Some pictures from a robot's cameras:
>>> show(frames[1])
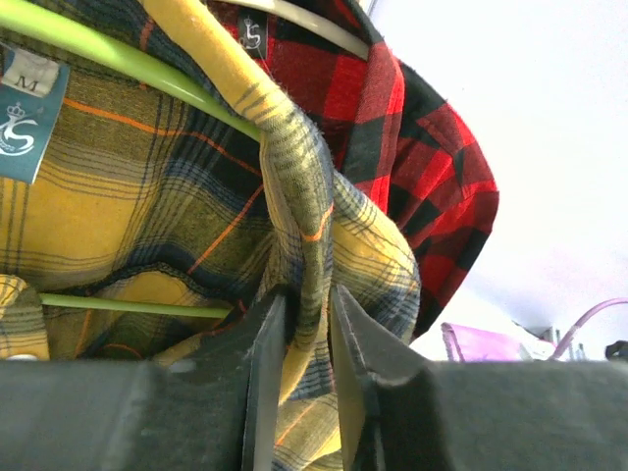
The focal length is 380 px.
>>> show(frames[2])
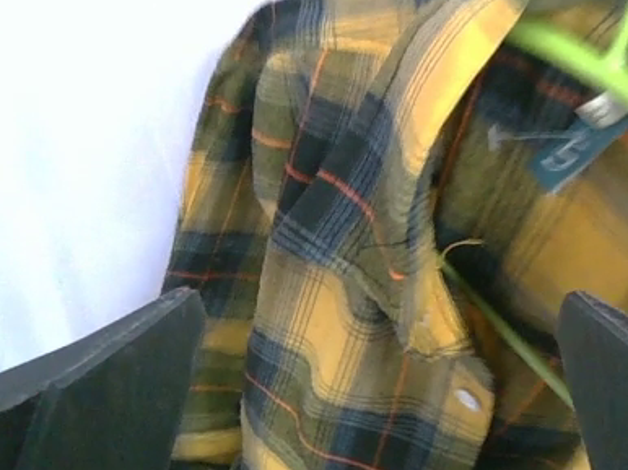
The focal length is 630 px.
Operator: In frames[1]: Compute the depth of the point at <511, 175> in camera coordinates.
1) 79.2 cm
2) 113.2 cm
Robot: 1
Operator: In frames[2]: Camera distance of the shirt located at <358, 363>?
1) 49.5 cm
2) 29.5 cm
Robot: 2
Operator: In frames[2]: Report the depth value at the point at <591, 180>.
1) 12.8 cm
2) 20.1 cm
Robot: 2
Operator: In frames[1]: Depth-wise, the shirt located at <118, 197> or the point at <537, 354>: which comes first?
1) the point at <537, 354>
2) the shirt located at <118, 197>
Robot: 2
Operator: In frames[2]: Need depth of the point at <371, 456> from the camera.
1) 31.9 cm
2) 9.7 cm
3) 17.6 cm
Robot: 1
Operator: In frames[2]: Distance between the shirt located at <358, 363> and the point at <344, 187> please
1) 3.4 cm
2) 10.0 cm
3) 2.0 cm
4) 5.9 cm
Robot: 2
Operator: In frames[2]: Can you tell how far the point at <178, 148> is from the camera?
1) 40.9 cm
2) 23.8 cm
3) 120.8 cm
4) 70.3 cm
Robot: 1
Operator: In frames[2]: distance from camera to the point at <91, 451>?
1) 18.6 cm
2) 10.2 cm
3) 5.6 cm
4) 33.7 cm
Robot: 2
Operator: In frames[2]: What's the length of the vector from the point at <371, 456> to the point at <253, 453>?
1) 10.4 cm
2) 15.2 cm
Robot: 1
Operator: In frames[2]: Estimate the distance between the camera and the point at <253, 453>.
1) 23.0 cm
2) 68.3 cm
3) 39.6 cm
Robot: 3
